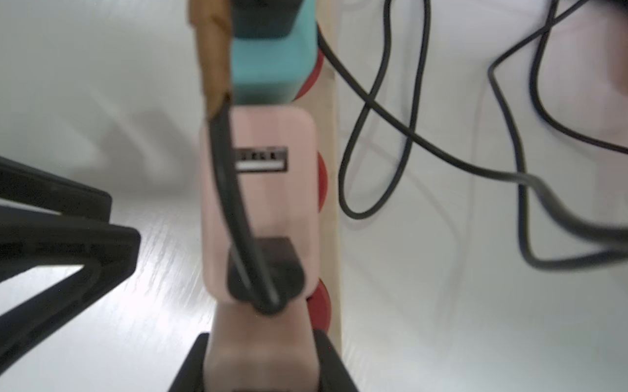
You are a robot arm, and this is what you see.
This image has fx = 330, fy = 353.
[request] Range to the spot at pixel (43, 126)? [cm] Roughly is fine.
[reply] 11 cm.
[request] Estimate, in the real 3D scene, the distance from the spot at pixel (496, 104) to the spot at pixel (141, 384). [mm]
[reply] 196 mm.
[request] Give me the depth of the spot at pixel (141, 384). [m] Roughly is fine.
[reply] 0.14 m.
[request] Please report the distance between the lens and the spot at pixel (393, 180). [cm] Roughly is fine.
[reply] 16 cm.
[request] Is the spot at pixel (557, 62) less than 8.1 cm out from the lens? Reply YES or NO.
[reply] NO.
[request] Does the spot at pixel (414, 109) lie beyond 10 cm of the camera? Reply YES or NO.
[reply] YES.
